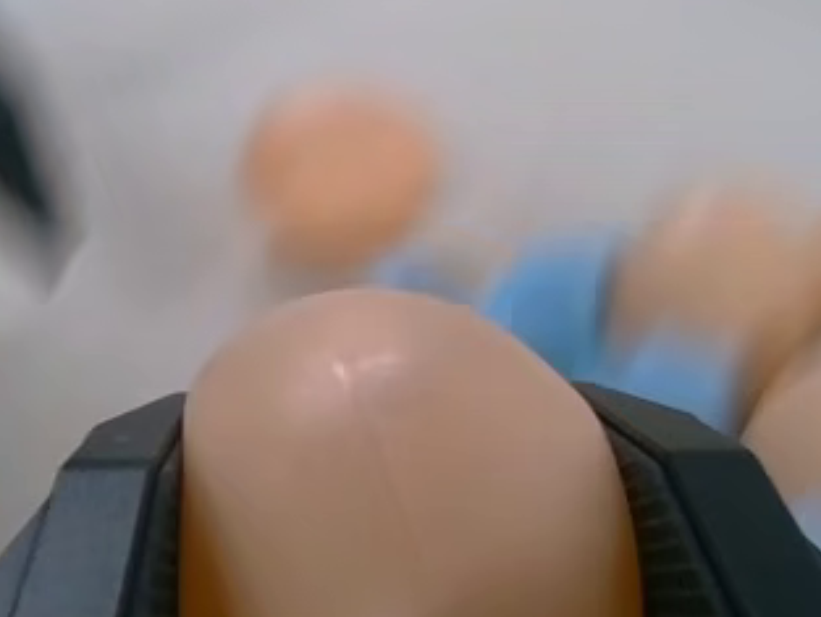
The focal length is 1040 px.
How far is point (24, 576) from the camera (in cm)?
6.8
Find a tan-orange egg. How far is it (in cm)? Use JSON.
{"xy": [410, 581], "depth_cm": 7.0}
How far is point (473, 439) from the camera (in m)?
0.076
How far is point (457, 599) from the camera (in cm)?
7.0
